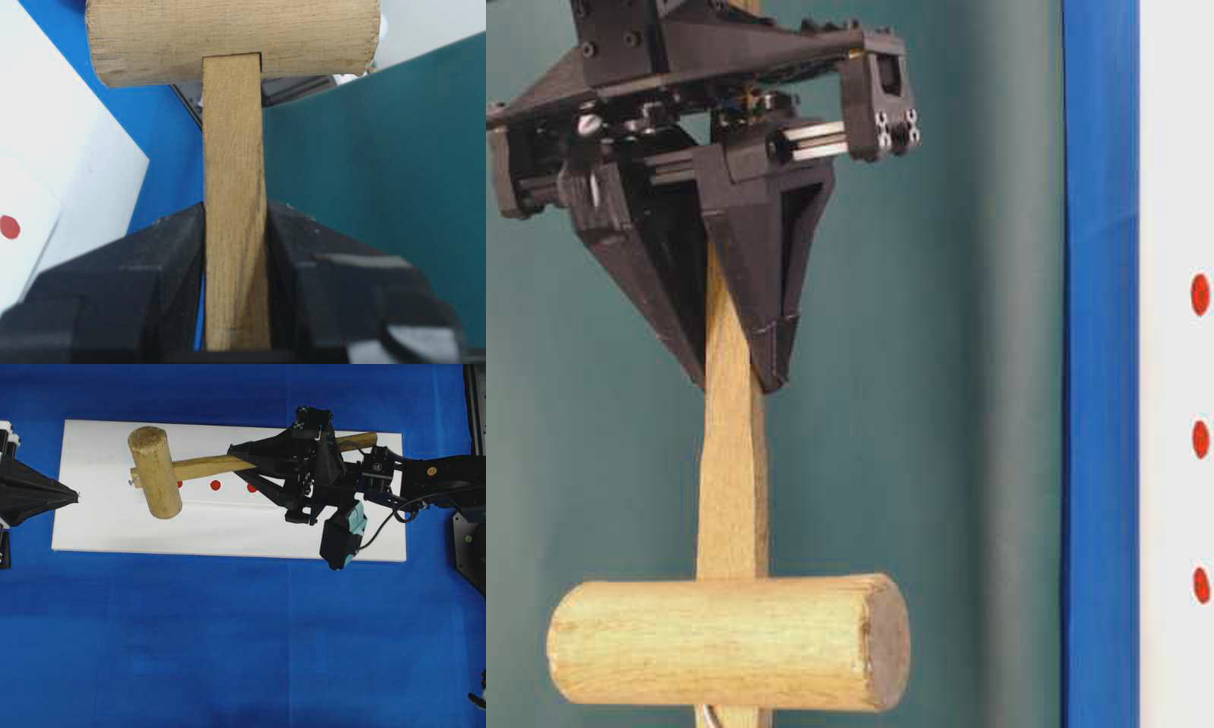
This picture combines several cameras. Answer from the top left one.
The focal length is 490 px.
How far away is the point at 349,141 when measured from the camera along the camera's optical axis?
572 mm

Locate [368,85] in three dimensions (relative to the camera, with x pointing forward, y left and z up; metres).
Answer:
(0.609, -0.158, 0.129)

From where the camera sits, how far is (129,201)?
0.507 meters

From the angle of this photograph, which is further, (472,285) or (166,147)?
(166,147)

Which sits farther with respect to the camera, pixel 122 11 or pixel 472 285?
pixel 472 285

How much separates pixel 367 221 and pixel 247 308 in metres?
0.391

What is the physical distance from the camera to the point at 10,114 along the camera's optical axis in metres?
0.409

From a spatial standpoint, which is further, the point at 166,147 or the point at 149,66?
the point at 166,147

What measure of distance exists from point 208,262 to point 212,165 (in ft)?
0.094

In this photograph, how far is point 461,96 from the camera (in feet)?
1.720

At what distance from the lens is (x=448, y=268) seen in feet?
1.418

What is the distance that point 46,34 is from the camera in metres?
0.469

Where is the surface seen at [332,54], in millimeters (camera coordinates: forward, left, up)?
(156, -29, 43)

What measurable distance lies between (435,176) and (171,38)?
0.399 meters

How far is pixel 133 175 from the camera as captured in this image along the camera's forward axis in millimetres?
530

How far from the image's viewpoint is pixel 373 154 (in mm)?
543

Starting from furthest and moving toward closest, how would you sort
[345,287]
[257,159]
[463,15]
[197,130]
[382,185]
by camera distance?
[463,15], [197,130], [382,185], [257,159], [345,287]

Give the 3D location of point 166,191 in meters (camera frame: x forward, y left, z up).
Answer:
(0.575, 0.085, -0.003)

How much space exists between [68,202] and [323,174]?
28.0 centimetres

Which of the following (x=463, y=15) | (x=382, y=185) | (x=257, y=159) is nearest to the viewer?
(x=257, y=159)

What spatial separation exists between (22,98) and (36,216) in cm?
11.3

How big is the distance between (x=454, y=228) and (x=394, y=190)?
7.4cm

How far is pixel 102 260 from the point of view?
0.286ft
